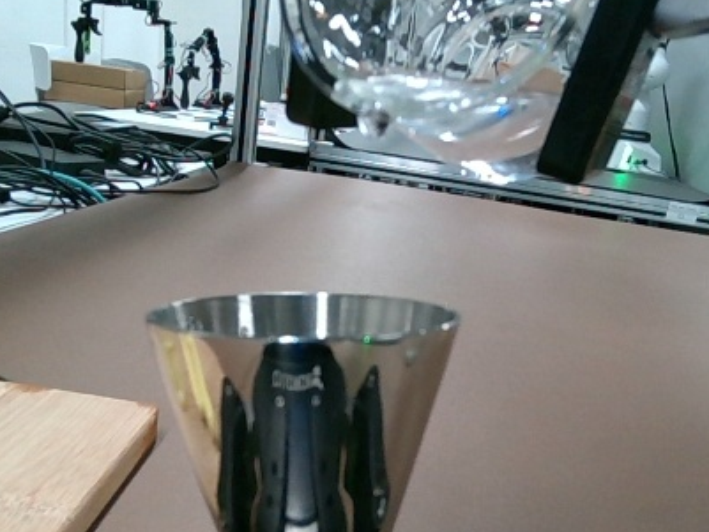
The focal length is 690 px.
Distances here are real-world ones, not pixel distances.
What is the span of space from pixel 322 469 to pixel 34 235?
0.642m

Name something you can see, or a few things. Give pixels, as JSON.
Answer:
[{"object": "shiny metal cone cup", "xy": [303, 331]}]

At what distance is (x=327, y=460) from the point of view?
0.098m

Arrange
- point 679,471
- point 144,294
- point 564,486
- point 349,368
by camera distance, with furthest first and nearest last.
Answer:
point 144,294 → point 679,471 → point 564,486 → point 349,368

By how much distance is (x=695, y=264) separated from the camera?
3.154ft

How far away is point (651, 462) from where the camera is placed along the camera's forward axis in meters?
0.377

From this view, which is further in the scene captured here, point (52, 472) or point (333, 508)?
point (52, 472)

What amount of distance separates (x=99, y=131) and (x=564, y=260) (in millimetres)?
759

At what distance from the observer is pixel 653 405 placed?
45.6cm

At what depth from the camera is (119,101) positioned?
2405 millimetres

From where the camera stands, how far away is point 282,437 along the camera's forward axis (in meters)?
0.097

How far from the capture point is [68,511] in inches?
9.92

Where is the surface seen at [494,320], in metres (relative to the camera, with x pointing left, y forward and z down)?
(-0.120, 0.588, 0.048)

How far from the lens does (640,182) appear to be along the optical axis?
2.068 metres

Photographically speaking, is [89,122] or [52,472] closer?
[52,472]

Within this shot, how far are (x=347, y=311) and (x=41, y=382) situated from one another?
0.285m

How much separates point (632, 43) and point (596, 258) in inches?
30.07

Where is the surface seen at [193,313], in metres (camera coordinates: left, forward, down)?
(0.032, 0.138, 0.010)
